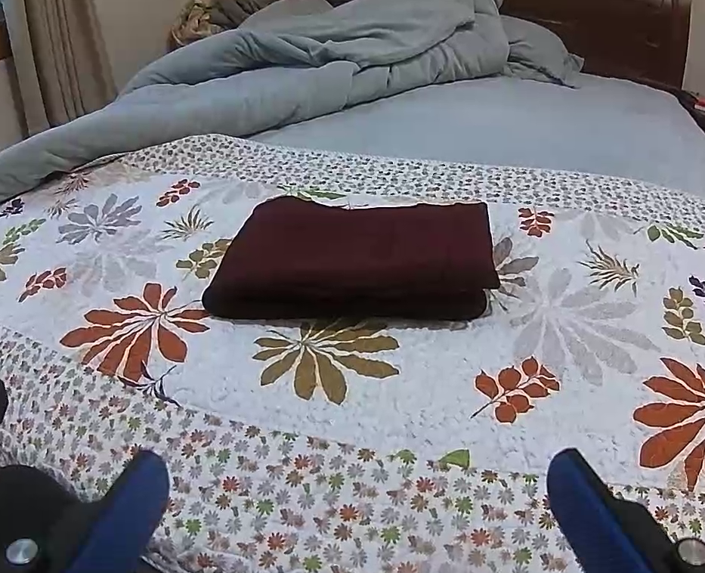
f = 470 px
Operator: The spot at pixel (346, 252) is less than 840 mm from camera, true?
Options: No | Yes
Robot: Yes
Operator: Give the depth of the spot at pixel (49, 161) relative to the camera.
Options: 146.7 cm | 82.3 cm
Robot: 82.3 cm
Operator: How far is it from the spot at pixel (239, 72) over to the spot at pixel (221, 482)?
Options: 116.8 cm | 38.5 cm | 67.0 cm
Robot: 116.8 cm
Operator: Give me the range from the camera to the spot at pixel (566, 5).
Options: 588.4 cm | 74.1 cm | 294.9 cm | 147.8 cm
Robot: 147.8 cm
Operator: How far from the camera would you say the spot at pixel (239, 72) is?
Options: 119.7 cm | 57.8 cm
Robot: 119.7 cm
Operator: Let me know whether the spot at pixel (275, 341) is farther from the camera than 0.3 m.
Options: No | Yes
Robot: Yes
